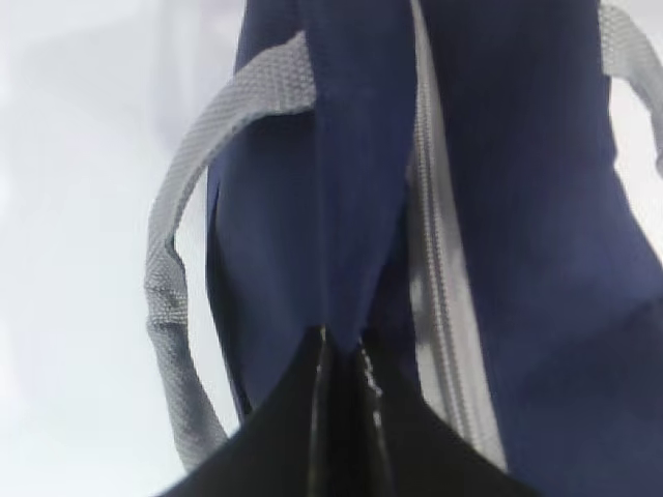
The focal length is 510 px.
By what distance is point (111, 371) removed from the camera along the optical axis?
1.091 ft

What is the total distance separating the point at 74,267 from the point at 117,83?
128 millimetres

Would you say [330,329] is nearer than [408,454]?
No

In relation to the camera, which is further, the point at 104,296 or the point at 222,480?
the point at 104,296

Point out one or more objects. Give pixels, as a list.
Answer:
- zipper [435,310]

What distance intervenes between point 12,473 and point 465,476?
1.192ft

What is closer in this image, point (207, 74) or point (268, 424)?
point (268, 424)

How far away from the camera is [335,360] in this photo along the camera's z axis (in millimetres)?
100

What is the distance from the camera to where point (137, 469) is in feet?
1.071

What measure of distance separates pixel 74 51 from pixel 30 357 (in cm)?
20.8

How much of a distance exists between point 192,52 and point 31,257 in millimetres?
175

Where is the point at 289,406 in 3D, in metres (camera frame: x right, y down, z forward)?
(-0.007, 0.028, 0.083)

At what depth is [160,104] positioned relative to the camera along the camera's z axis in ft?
1.154

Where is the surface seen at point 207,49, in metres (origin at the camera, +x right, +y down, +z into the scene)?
(-0.086, -0.127, 0.356)

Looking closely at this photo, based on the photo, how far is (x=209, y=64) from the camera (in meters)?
0.355

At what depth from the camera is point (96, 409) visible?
1.083 feet

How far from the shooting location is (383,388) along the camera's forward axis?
0.089m

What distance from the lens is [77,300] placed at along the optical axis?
337 mm
